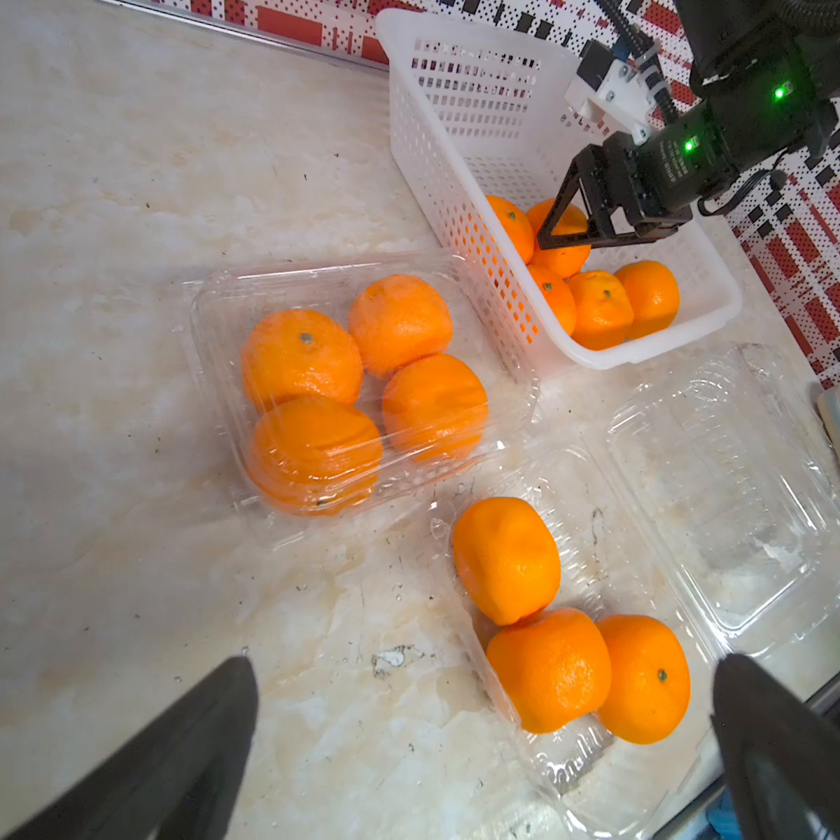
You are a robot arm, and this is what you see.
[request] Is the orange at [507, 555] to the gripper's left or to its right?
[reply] right
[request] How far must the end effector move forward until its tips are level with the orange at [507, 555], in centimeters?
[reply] 14.9 cm
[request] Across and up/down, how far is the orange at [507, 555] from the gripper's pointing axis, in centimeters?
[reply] right 1.4 cm and down 10.5 cm
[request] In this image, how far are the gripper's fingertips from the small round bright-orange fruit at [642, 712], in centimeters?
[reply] 25.3 cm
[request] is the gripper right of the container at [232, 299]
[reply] yes
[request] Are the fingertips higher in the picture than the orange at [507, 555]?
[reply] no
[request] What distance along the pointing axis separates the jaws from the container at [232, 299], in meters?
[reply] 0.277 m
